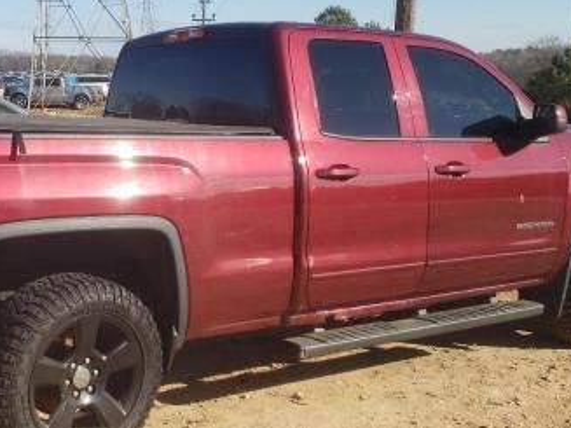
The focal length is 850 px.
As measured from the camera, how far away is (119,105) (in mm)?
5233

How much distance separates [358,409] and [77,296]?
1.78m

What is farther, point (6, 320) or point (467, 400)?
point (467, 400)

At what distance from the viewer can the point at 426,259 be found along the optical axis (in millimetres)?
4697

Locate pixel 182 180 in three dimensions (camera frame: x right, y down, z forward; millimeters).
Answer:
(-442, -142, 3630)

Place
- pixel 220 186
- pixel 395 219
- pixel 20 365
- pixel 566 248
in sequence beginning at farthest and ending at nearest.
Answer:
1. pixel 566 248
2. pixel 395 219
3. pixel 220 186
4. pixel 20 365

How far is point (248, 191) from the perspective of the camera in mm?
3854

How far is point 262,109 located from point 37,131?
4.38 feet

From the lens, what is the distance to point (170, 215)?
3583mm

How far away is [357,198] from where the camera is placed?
168 inches

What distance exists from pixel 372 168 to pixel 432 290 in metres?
0.91

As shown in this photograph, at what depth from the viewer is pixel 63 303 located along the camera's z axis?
331 cm

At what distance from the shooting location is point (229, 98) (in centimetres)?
444

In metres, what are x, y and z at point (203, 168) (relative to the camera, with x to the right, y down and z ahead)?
(-0.36, -0.20, 3.70)

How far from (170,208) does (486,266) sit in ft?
7.29

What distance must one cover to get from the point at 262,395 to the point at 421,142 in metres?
1.60

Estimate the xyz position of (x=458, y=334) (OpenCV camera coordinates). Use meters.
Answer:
(1.21, 0.85, 6.11)

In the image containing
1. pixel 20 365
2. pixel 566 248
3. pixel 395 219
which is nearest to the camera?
pixel 20 365

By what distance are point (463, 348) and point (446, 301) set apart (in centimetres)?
88

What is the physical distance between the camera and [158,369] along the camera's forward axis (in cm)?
366

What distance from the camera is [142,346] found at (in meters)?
3.58

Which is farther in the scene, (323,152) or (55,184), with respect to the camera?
(323,152)

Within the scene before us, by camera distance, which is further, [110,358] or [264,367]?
[264,367]
